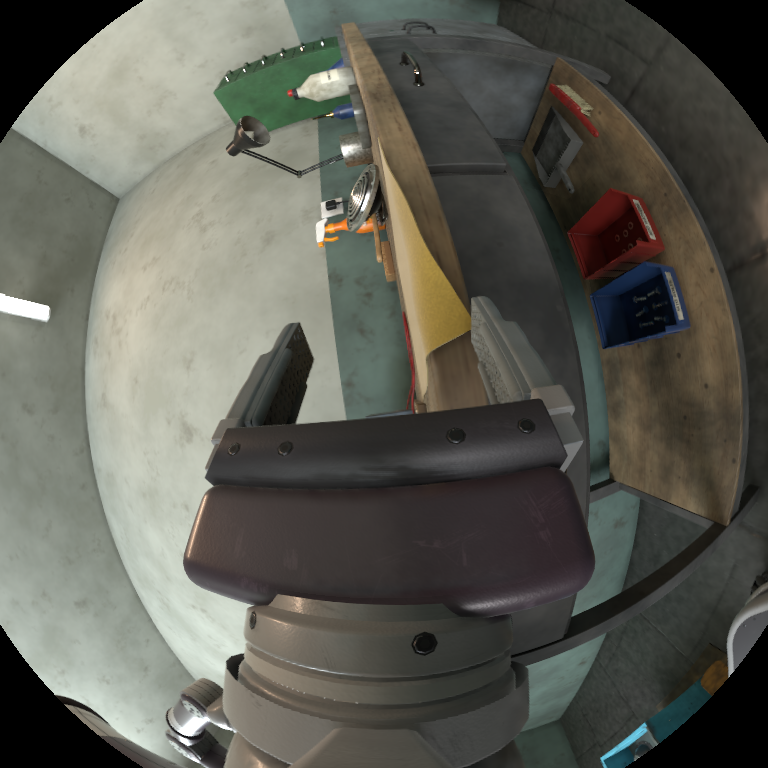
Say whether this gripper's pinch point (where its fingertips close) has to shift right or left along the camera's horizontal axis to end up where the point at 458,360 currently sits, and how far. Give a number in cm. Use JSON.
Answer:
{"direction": "right", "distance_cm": 5.1}

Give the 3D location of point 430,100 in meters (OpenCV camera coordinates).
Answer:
(0.074, -0.451, 0.261)

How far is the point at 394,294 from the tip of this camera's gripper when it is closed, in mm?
722

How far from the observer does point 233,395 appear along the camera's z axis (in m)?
0.867

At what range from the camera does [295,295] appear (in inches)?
33.84

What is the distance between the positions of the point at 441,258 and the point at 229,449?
191mm

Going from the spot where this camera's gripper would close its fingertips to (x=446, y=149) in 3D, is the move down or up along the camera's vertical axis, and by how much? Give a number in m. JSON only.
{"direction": "up", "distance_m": 0.271}

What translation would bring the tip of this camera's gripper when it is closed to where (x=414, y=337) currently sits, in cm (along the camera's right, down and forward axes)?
(3.6, -2.7, 18.6)

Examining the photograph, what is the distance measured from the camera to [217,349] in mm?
883

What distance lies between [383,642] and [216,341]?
1.082m

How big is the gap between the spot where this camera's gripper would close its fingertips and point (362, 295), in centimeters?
73.4

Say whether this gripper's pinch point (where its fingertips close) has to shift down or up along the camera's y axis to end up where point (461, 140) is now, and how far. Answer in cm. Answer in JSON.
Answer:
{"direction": "up", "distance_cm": 29.6}

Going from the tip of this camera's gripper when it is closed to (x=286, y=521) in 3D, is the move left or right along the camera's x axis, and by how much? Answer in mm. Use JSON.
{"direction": "left", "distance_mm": 22}

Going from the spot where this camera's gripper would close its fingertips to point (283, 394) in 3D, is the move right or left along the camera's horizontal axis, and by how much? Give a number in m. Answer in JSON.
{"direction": "left", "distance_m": 0.048}

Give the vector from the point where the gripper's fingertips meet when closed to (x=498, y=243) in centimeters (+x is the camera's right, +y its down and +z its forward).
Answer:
(11.8, -11.7, 9.3)

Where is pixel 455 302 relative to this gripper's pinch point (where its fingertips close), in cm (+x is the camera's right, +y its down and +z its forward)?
(4.5, -2.2, 1.7)

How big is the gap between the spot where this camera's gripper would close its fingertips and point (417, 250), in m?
0.073

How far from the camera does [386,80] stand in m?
0.210

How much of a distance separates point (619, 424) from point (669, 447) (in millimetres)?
224

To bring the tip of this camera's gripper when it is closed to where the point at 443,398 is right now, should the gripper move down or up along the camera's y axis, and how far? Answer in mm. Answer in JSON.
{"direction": "down", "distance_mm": 41}
